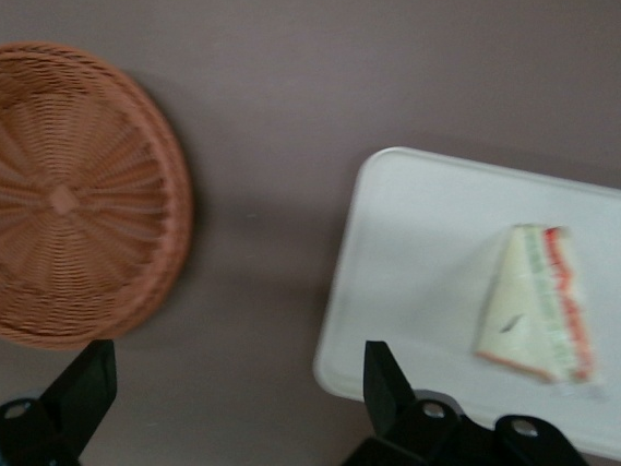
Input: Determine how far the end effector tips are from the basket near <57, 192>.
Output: Around 355 mm, I'd say.
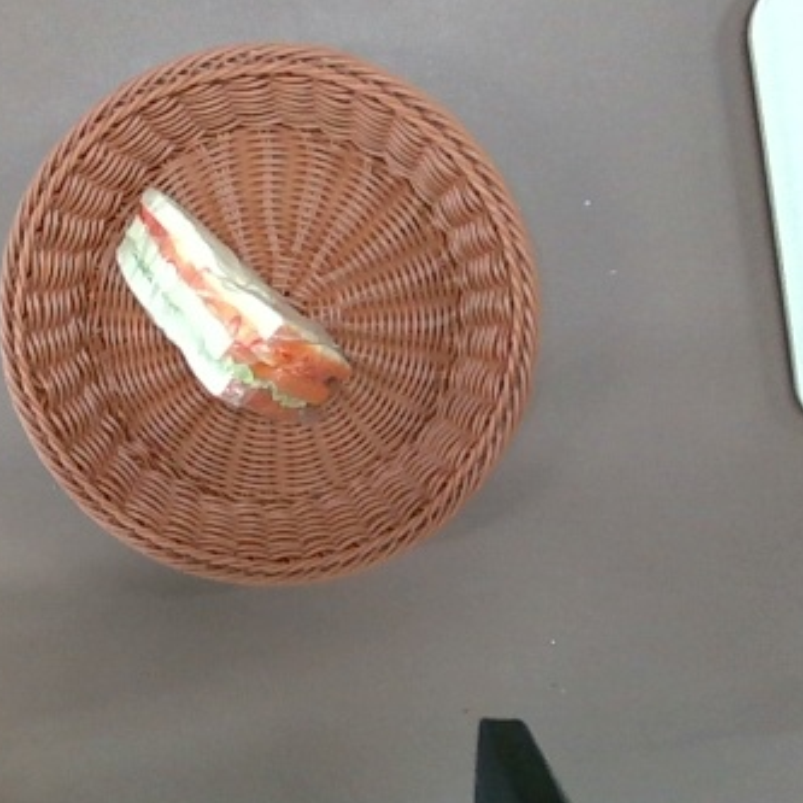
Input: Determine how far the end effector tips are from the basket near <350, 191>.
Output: Around 413 mm, I'd say.
